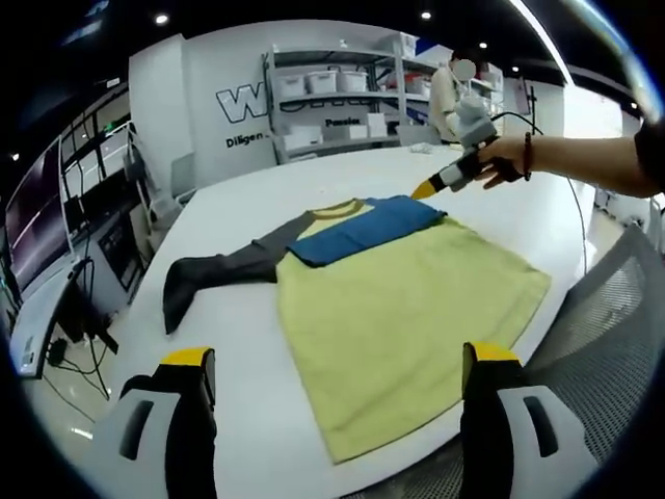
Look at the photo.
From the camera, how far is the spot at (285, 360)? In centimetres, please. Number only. 19.6
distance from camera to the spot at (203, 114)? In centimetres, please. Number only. 182.6
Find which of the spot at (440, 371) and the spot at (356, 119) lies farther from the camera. spot at (356, 119)
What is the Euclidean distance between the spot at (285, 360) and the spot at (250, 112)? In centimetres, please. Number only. 274.2
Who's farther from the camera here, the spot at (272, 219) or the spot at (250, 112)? spot at (250, 112)
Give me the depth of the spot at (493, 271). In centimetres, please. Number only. 25.9
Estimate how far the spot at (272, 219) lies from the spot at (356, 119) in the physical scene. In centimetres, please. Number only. 284.7
